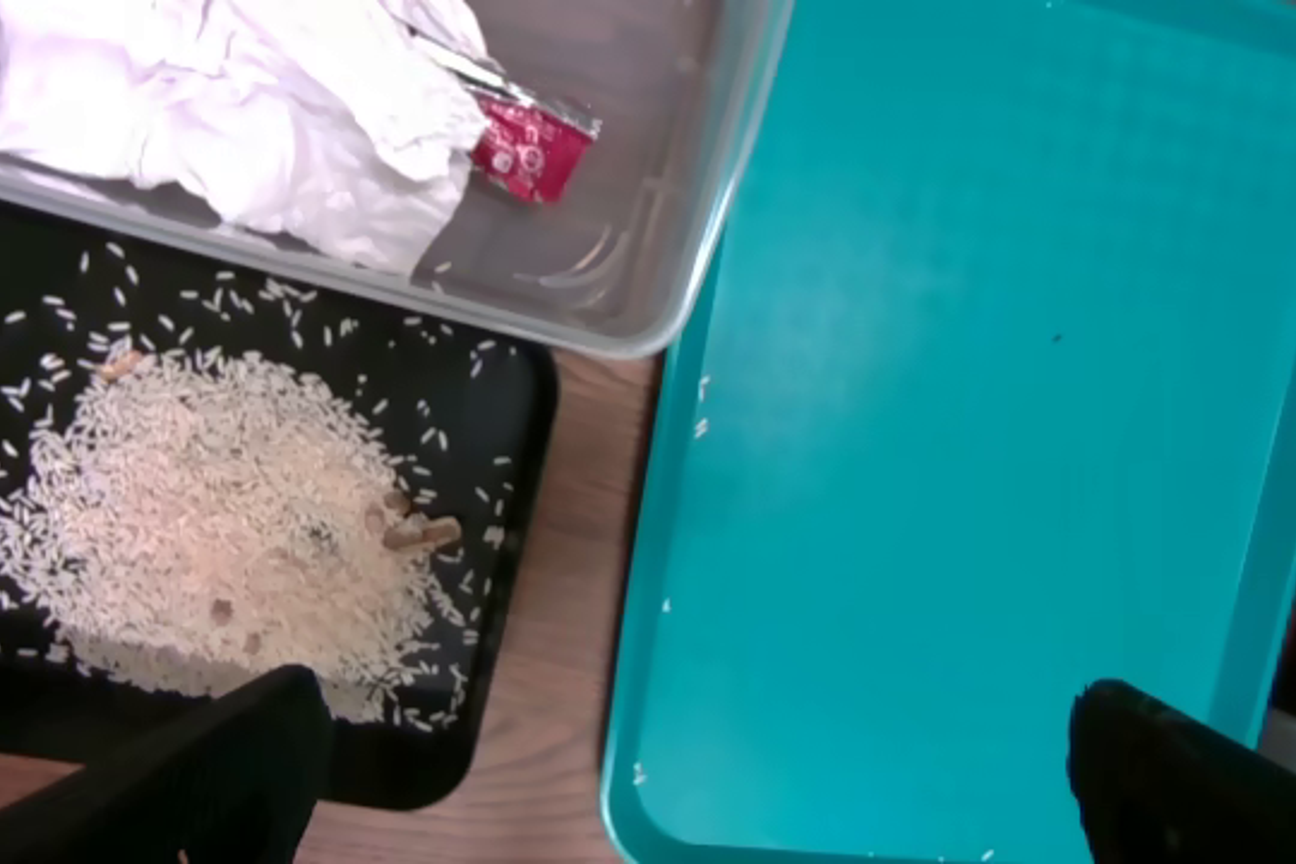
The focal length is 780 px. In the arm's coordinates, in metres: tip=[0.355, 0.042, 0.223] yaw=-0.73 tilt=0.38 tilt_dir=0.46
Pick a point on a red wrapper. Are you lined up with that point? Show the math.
Red wrapper: pixel (526, 154)
Spot straight below the gripper: (619, 459)
Error right in the image ~ -0.032 m
Error up in the image ~ 0.111 m
Image right, in the arm's axes = (cos(yaw), sin(yaw)) = (cos(-0.73), sin(-0.73)) = (0.745, -0.667)
Image up, in the arm's axes = (-sin(yaw), cos(yaw)) = (0.667, 0.745)
Move = error right * image right + error up * image up = -0.032 * (0.745, -0.667) + 0.111 * (0.667, 0.745) = (0.050, 0.104) m
Target = tip + move = (0.355, 0.042) + (0.050, 0.104) = (0.405, 0.146) m
Length of the move = sqrt(0.050**2 + 0.104**2) = 0.115 m
Lined up (within 0.02 m)? 0.115 >= 0.02, so no
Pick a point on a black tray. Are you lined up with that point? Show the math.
Black tray: pixel (15, 704)
Spot straight below the gripper: (619, 459)
Error right in the image ~ -0.232 m
Error up in the image ~ -0.093 m
Image right, in the arm's axes = (cos(yaw), sin(yaw)) = (cos(-0.73), sin(-0.73)) = (0.745, -0.667)
Image up, in the arm's axes = (-sin(yaw), cos(yaw)) = (0.667, 0.745)
Move = error right * image right + error up * image up = -0.232 * (0.745, -0.667) + (-0.093) * (0.667, 0.745) = (-0.235, 0.085) m
Target = tip + move = (0.355, 0.042) + (-0.235, 0.085) = (0.120, 0.127) m
Length of the move = sqrt((-0.235)**2 + 0.085**2) = 0.250 m
Lined up (within 0.02 m)? 0.250 >= 0.02, so no
